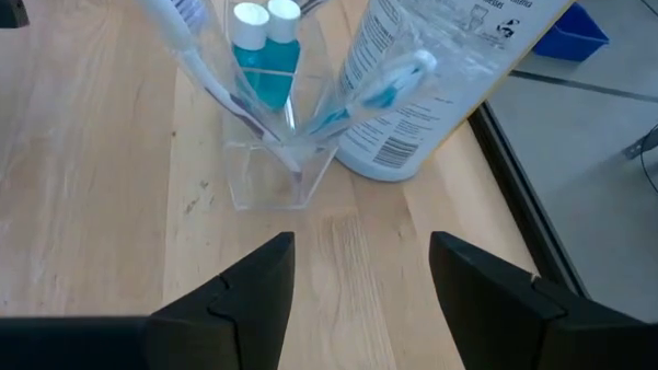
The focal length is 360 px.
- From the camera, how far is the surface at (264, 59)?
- approximately 9.6 inches
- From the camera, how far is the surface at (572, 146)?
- approximately 80.2 inches
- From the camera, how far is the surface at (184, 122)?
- approximately 10.9 inches
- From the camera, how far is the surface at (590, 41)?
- approximately 99.4 inches
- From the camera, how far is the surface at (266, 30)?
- approximately 8.9 inches
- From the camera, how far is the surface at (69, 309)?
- approximately 7.4 inches
